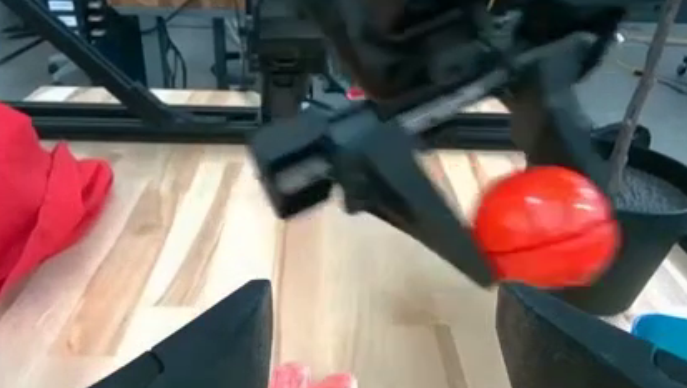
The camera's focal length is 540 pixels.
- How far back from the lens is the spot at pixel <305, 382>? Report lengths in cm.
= 30.1
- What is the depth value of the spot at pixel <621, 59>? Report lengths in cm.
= 401.6
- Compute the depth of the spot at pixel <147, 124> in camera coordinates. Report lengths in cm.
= 61.6
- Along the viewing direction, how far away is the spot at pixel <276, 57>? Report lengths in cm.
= 58.4
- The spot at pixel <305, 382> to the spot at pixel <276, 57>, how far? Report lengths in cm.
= 38.1
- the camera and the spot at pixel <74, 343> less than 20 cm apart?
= no
